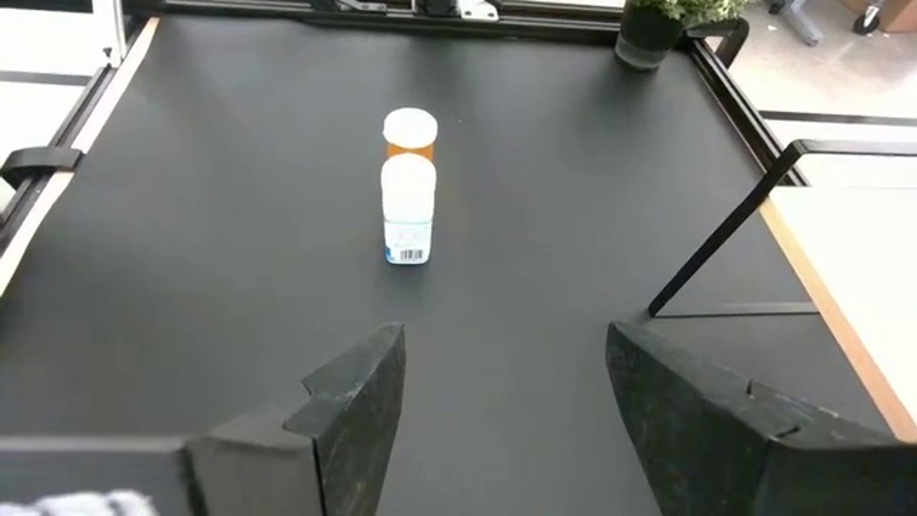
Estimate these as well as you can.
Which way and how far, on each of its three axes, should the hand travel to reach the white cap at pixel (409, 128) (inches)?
2.2 inches left, 0.9 inches up, 12.5 inches forward

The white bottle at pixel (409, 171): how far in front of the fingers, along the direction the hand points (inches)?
9.6 inches

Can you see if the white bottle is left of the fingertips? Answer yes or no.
Yes

